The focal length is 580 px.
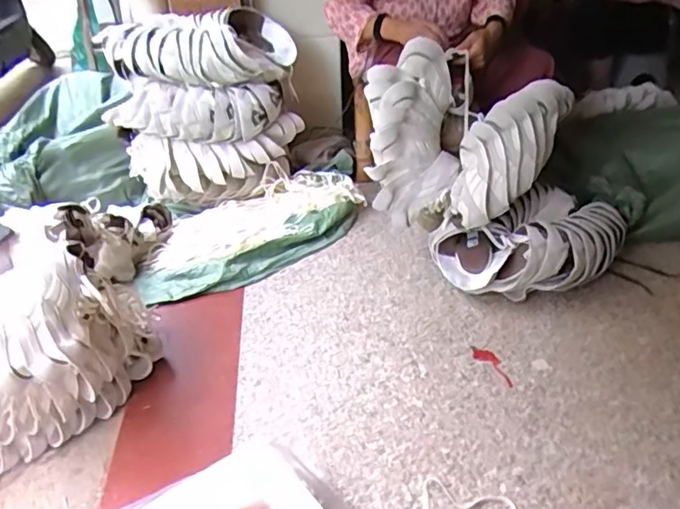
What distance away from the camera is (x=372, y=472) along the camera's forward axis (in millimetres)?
1003

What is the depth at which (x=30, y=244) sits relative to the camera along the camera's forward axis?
1095 mm

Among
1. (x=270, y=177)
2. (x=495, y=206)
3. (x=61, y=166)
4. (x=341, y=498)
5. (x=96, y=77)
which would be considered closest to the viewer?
(x=341, y=498)

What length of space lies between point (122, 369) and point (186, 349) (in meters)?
0.161

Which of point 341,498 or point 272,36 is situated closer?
point 341,498

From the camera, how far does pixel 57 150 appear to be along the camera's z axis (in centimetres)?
180.9

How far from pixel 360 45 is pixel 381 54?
71mm

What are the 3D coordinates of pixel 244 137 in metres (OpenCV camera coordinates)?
(-0.264, -0.323, 1.597)

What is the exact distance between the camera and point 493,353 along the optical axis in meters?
1.223

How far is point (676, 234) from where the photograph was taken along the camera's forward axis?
1491mm

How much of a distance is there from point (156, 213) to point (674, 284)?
4.532ft

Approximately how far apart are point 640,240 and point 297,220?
0.901 meters

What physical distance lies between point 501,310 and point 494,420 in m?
0.308

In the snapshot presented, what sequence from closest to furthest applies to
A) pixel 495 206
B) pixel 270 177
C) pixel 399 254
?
1. pixel 495 206
2. pixel 399 254
3. pixel 270 177

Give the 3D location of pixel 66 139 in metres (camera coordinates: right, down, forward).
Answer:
(-0.867, -0.364, 1.826)

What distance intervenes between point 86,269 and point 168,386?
1.058 feet

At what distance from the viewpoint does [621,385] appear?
3.755 ft

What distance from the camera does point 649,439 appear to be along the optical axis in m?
1.044

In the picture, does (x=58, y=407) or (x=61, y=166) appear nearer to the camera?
(x=58, y=407)

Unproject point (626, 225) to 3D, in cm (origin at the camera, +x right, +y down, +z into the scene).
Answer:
(72.0, -7.2, 144.9)

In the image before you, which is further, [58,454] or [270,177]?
[270,177]

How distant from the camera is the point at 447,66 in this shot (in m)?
1.293

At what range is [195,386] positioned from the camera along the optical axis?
1236 millimetres
